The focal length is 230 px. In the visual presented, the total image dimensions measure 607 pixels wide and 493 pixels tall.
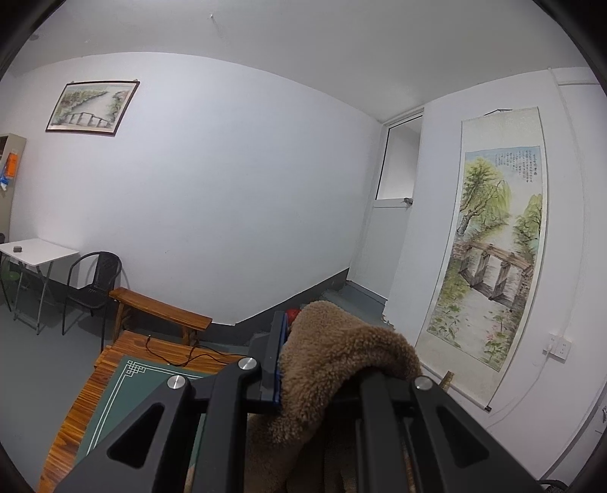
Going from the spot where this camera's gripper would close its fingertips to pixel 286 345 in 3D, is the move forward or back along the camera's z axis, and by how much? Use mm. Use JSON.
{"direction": "back", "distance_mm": 40}

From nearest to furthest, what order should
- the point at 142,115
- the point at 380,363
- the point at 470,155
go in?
the point at 380,363 < the point at 470,155 < the point at 142,115

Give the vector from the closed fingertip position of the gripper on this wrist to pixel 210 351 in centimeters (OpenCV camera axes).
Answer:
(-37.6, 35.5, 76.8)

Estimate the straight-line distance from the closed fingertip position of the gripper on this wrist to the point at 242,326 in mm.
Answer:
2387

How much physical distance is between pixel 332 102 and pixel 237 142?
1216 millimetres

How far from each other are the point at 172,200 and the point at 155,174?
1.034 feet

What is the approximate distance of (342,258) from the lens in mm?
2607

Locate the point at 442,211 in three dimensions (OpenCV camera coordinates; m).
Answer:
(1.101, -0.372, 1.508)

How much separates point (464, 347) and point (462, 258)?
588 millimetres

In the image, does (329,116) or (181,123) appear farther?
(329,116)

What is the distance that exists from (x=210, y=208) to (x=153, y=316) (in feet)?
4.06

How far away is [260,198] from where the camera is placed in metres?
2.17

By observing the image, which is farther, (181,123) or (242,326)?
(242,326)

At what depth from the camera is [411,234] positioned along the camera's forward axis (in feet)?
5.96

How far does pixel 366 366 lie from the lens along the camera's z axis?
76 mm

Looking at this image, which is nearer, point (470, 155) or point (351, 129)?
point (470, 155)

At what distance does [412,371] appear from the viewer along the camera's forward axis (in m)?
0.08

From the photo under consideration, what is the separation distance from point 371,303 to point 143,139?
2.76m

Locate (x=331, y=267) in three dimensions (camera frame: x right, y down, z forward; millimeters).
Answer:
(367, 75, 2581)

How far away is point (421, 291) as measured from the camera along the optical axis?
5.186ft

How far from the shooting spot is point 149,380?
58.1 cm

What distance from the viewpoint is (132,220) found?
1768 millimetres

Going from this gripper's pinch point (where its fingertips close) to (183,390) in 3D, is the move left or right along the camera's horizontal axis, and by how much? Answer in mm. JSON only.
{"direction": "left", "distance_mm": 38}

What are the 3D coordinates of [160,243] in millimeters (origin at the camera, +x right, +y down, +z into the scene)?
(-1287, -161, 1908)

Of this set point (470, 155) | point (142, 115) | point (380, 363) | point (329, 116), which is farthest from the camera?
point (329, 116)

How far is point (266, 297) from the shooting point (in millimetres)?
2380

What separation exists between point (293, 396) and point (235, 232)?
2183 mm
